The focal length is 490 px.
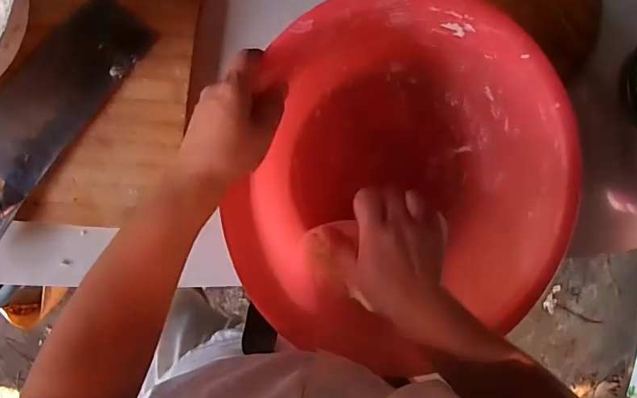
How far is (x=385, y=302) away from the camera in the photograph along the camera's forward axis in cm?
41.8

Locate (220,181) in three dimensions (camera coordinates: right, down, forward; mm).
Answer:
(-69, -12, 346)

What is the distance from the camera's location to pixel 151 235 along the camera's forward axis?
1.036ft

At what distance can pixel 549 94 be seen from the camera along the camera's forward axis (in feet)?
1.51

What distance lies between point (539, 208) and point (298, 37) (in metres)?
0.33

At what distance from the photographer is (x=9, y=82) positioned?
1.365ft

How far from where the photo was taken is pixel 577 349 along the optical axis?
5.589 feet

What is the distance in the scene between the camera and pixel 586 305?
1.68 meters

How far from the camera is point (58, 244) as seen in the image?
18.60 inches

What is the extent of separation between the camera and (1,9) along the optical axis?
1.130 ft

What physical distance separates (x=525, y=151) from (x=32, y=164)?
1.745 ft

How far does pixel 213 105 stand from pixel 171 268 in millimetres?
122

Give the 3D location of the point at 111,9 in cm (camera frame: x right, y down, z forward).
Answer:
(-20.9, -18.8, 43.8)

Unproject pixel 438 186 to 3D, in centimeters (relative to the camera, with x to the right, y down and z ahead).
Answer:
(14.3, -1.4, 57.9)

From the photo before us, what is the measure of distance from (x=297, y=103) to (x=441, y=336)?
0.29 m

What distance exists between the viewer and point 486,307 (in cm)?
49.4
